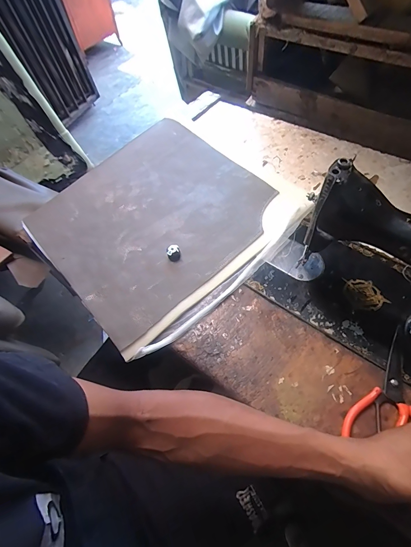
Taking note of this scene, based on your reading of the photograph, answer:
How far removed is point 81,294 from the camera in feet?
1.571

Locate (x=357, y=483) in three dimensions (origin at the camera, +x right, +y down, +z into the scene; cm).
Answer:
(15.5, 21.4, 28.6)

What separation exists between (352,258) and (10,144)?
1.520 metres

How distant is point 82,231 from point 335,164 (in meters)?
0.440

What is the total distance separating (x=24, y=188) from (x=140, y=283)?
0.924 meters

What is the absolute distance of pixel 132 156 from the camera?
637mm

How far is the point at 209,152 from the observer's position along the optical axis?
64.3 centimetres

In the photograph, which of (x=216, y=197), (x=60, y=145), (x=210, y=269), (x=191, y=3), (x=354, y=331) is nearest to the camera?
(x=354, y=331)

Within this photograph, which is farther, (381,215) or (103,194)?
(103,194)

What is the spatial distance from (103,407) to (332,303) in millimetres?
349

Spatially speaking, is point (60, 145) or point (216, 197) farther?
point (60, 145)

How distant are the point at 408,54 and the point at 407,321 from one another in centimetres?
50.7

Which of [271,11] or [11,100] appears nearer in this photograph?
[271,11]

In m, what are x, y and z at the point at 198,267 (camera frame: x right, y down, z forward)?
(-0.012, -0.010, 0.487)

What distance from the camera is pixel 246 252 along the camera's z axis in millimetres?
495

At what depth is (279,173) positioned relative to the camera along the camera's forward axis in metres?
0.604

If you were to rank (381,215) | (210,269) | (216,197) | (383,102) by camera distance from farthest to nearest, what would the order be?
(383,102) > (216,197) > (210,269) > (381,215)

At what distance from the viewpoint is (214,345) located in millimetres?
427

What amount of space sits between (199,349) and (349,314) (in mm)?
233

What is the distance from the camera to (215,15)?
4.286 feet

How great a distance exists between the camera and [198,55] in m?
1.459

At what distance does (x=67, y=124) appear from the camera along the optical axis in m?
1.954

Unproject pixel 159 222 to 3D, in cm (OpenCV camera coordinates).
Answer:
(-8.7, -9.7, 55.0)
